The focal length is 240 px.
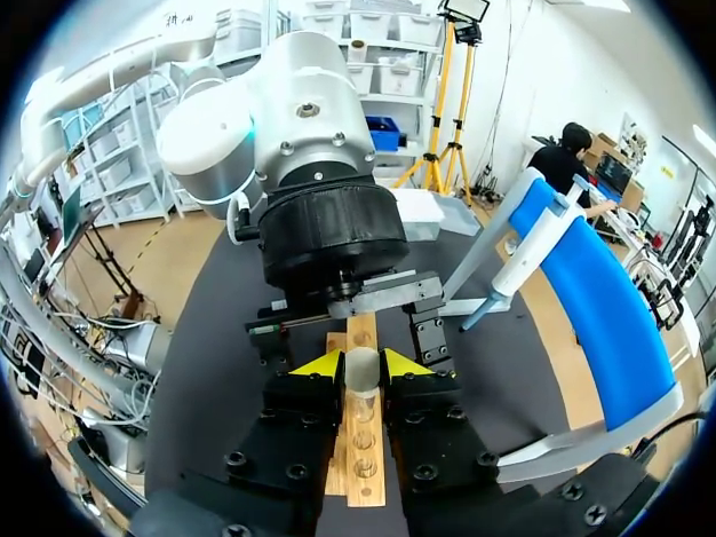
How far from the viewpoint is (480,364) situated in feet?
1.070

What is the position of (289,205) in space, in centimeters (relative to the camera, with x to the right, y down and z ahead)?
(-2.6, -2.3, 8.6)

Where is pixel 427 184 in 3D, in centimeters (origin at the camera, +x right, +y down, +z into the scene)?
(54.3, -65.7, 176.7)

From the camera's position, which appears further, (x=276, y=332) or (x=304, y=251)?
(x=276, y=332)

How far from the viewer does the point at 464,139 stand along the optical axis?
195.6cm

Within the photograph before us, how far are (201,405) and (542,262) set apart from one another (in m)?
0.482

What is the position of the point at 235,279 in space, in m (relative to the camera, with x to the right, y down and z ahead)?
(-0.249, 0.024, 0.445)

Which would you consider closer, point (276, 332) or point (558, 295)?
point (276, 332)

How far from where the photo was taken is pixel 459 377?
0.315 metres

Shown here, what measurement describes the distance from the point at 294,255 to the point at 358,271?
0.110 ft

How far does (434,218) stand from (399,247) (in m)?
0.429

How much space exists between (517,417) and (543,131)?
2.938m

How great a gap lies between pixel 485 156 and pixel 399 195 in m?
2.201

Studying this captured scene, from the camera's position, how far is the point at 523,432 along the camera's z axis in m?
0.234

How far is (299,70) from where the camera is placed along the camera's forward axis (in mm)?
140

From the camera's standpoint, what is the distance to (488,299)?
240 mm

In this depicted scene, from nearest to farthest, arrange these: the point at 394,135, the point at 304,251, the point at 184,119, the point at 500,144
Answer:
the point at 304,251
the point at 184,119
the point at 394,135
the point at 500,144

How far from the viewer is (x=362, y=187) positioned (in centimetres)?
9.0

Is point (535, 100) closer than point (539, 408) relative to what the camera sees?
No

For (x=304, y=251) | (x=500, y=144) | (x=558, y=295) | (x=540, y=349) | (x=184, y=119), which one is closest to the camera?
(x=304, y=251)

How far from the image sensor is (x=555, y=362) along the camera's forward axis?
39.53 inches

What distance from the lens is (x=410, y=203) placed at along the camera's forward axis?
1.709 ft

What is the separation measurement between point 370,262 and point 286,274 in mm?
34
